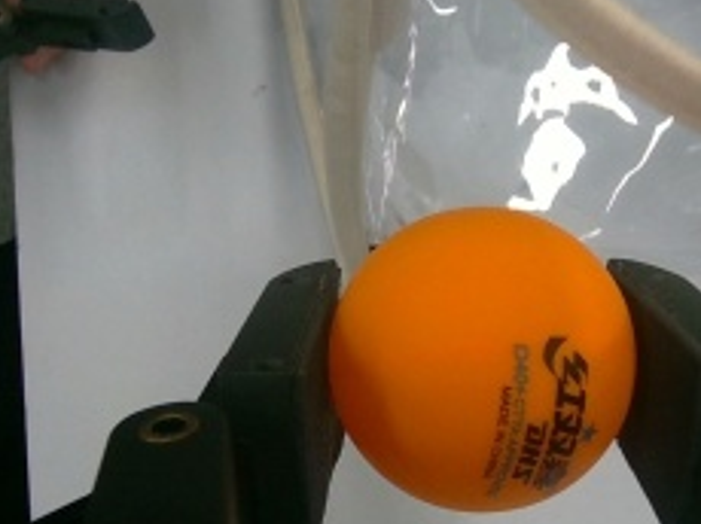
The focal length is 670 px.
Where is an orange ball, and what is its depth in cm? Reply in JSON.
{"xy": [483, 354], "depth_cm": 8.4}
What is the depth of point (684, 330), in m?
0.084
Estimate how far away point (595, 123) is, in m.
0.300
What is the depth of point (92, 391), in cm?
30.5
